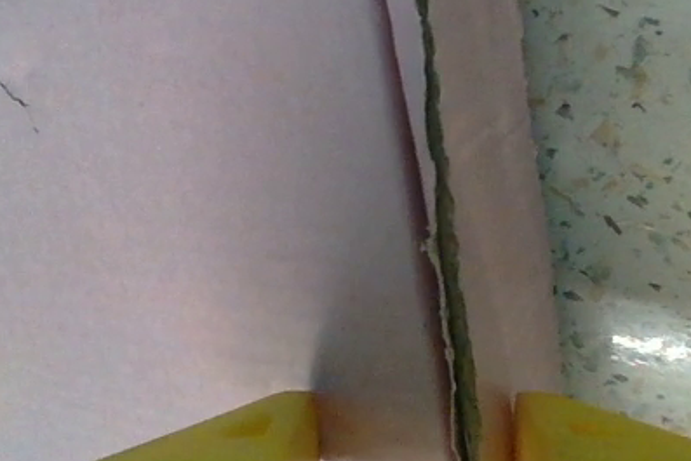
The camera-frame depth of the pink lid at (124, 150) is 3.8 inches.
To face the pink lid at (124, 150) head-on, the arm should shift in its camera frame up.
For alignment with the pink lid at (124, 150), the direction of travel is left.
